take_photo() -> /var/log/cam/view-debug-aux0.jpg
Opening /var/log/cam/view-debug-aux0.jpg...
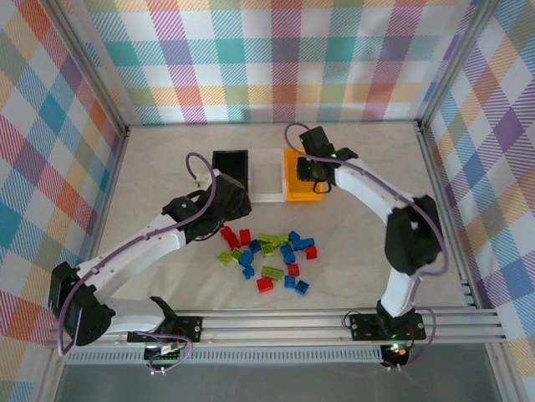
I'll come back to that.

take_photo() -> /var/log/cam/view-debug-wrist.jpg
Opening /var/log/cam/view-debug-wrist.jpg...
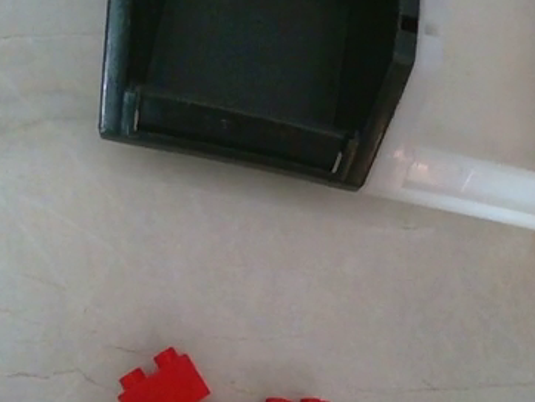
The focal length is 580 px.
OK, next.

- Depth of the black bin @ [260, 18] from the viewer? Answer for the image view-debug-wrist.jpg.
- approx. 31.0 centimeters
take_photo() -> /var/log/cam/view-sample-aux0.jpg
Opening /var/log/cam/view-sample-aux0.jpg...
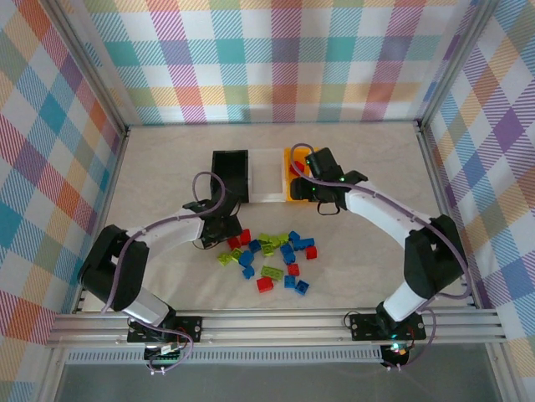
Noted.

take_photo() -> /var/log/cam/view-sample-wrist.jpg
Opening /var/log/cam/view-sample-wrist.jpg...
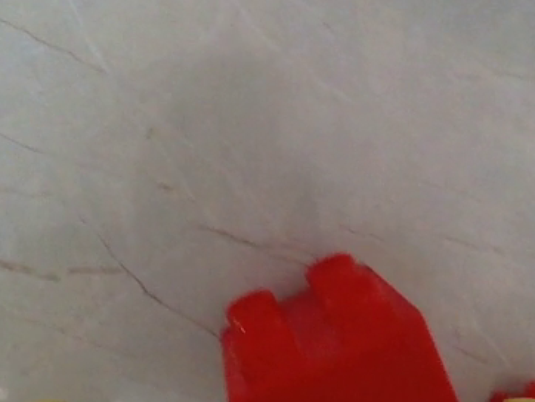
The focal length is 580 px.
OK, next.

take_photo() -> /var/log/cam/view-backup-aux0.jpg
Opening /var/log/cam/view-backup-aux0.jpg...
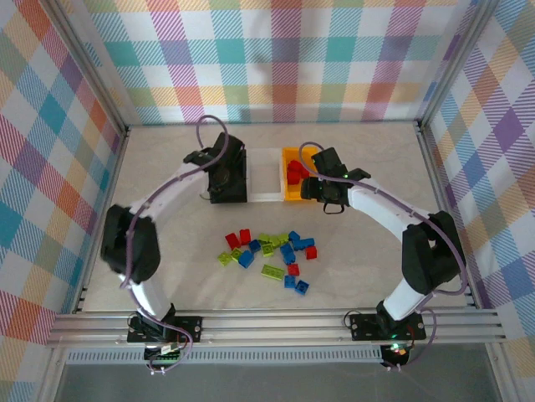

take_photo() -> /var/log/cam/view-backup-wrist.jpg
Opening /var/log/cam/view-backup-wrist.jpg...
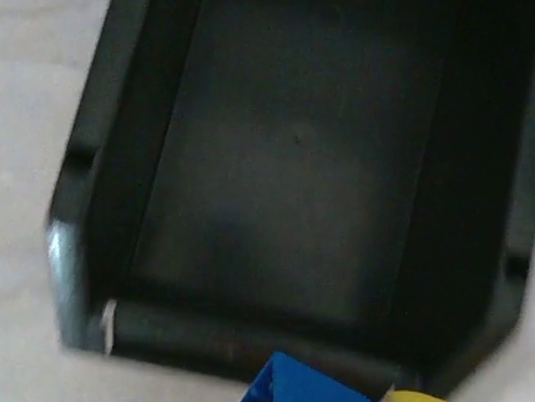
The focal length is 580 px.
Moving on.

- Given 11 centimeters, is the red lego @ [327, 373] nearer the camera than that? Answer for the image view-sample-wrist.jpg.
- yes
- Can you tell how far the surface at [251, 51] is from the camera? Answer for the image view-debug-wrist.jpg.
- approx. 30.4 centimeters
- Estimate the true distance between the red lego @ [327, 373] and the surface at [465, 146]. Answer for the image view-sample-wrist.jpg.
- approx. 5.5 centimeters
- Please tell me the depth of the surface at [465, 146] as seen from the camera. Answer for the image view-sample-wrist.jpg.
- approx. 11.3 centimeters
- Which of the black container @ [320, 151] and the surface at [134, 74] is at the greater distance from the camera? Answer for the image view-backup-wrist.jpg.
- the black container @ [320, 151]
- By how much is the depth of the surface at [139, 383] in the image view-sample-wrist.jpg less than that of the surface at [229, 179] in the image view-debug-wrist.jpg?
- 17.5 centimeters
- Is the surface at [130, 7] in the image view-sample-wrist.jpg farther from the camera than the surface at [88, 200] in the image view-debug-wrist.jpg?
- no
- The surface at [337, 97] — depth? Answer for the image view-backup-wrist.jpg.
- approx. 22.5 centimeters
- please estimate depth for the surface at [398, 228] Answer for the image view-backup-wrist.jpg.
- approx. 22.1 centimeters
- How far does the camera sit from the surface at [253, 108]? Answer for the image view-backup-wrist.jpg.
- approx. 22.2 centimeters
